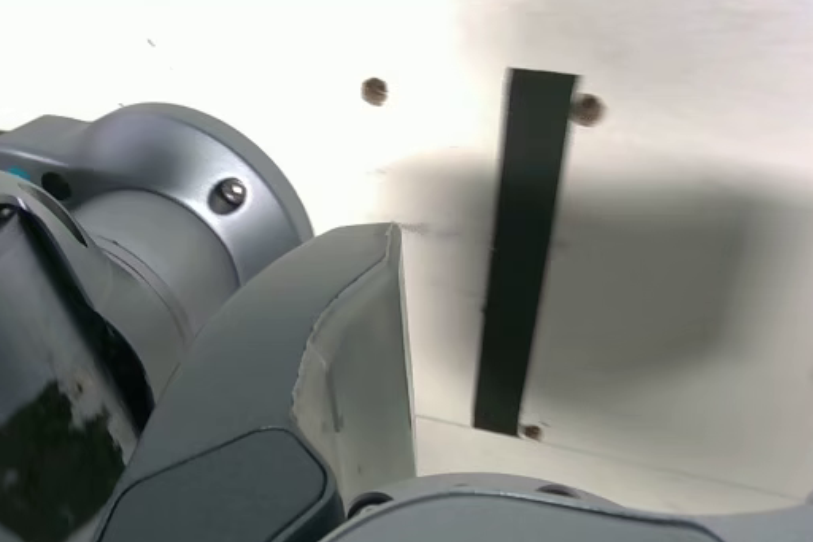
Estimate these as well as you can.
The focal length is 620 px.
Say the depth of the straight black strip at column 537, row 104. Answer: That's 18.2 cm.
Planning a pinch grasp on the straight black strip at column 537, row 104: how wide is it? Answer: Around 1.9 cm across.
